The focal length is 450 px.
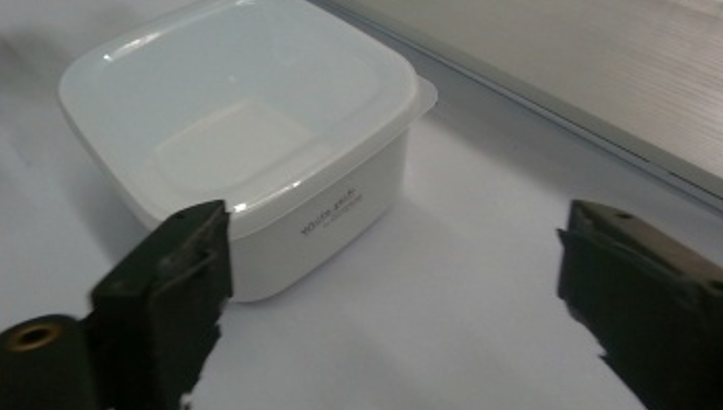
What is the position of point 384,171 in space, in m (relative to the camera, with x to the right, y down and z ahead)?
(0.009, -0.013, 0.179)

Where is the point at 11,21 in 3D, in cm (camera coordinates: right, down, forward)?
(-25.9, -13.6, 32.9)

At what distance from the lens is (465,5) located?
29.4cm

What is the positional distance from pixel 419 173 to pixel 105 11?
27.7cm

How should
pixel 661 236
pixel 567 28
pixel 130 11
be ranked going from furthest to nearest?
pixel 130 11
pixel 567 28
pixel 661 236

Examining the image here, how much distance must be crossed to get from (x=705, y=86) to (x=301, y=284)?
23.1 cm

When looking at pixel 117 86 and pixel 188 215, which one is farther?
pixel 117 86

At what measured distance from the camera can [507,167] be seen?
227mm

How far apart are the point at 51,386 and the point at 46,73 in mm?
310

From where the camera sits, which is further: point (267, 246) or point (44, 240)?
point (44, 240)

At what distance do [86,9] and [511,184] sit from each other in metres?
0.334

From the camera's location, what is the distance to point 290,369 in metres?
0.170

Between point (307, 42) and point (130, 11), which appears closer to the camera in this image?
point (307, 42)

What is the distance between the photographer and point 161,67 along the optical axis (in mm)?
181

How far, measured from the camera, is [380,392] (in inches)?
6.45

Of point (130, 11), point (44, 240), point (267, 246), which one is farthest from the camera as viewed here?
point (130, 11)

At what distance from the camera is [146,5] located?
33.7 centimetres

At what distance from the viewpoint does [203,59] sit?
18.6 cm

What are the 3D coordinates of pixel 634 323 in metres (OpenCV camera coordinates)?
(0.046, 0.020, 0.076)

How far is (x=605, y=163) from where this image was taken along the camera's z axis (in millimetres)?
226

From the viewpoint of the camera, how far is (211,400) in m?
0.164

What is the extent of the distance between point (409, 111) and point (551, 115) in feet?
0.381

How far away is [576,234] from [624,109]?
0.172 m
